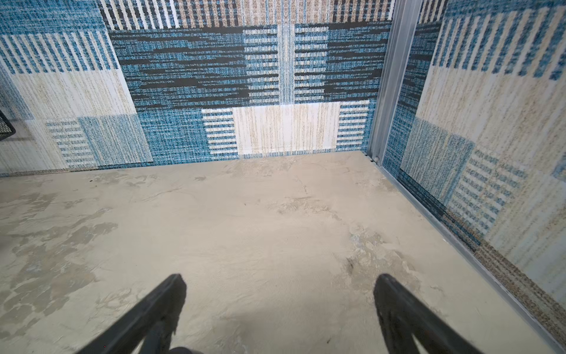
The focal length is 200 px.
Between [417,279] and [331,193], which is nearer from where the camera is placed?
[417,279]

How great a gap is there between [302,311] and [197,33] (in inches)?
18.43

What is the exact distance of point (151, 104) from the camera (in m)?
0.441

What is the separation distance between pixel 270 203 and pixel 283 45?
0.994 feet

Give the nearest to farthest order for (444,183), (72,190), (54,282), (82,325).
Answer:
(82,325) → (54,282) → (444,183) → (72,190)

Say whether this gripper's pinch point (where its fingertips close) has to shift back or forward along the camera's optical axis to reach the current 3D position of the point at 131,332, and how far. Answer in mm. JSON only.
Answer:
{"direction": "back", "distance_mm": 31}

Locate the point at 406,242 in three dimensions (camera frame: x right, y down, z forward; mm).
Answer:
(171, 86, 269)

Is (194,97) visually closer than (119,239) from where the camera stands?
No

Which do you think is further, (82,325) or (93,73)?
(93,73)

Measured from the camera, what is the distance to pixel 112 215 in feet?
1.074

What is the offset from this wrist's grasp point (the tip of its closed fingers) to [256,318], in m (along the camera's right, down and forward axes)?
(-0.022, 0.084, 0.104)

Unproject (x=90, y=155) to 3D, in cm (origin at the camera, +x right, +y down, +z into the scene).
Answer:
(-45.6, -4.4, 47.9)

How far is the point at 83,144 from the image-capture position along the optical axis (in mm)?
467

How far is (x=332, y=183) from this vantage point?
38.6 cm

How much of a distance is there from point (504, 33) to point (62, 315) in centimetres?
58.2

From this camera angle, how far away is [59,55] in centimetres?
38.7

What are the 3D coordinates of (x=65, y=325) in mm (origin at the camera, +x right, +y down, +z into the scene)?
(-216, 141, 199)

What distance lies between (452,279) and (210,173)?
1.367 ft

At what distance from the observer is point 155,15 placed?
1.213 feet

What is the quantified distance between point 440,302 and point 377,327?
7.7 centimetres

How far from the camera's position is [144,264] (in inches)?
9.92

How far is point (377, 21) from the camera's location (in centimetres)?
40.1

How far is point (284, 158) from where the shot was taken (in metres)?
0.473

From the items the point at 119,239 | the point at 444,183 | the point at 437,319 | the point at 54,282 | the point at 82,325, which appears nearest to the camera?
the point at 437,319

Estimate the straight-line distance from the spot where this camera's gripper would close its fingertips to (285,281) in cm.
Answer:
15.0

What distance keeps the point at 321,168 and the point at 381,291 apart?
1.156ft

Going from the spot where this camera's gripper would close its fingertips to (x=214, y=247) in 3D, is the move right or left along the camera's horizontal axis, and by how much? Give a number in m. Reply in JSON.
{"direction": "left", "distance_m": 0.088}
